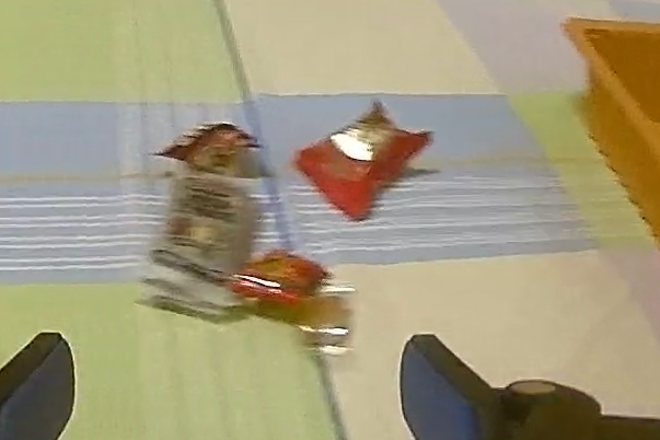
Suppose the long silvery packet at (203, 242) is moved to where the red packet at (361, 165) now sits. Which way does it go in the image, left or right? Right.
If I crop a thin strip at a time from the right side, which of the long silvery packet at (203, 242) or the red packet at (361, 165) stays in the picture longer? The long silvery packet.
